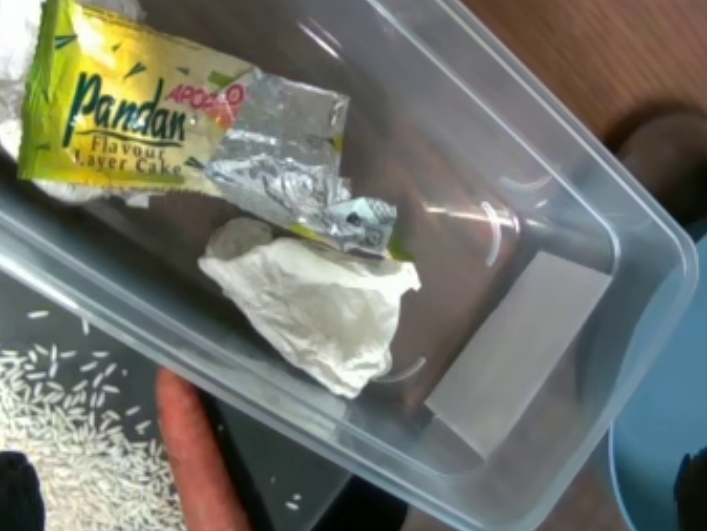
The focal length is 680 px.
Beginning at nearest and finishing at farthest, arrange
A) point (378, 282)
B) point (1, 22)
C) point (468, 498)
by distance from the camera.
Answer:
point (1, 22)
point (468, 498)
point (378, 282)

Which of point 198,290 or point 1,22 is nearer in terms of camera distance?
point 1,22

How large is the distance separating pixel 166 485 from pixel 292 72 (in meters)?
0.184

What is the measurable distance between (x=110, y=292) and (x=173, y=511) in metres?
0.123

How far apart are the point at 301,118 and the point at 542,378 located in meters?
0.142

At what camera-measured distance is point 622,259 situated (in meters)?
0.270

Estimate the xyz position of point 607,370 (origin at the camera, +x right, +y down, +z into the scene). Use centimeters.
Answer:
(9.5, 3.9, 25.7)

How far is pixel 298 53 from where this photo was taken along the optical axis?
282 mm

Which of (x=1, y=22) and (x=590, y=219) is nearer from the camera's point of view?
(x=1, y=22)

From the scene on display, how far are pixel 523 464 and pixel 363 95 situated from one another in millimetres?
165

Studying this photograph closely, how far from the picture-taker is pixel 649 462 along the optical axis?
38.8 centimetres

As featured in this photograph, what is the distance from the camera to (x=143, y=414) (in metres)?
0.285

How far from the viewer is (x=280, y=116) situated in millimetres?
254

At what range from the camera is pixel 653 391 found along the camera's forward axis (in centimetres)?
37.9

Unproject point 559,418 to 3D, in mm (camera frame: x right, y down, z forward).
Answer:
(79, 59, 263)

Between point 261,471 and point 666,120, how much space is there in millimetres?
267

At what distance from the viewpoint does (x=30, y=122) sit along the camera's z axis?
207mm

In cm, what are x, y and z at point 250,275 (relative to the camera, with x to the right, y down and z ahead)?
(-3.8, 0.4, 25.6)

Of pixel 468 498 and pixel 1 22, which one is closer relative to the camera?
pixel 1 22

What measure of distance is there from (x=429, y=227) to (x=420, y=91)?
63 mm

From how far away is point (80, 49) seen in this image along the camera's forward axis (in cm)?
20.8

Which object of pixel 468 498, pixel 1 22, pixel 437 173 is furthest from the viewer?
pixel 437 173

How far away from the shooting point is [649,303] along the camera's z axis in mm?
255
